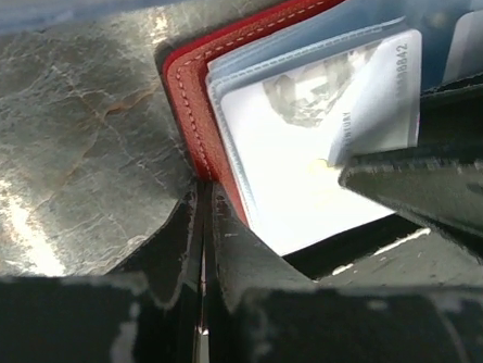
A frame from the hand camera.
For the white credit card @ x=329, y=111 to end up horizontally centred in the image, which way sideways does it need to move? left
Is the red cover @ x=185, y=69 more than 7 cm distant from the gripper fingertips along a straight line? no
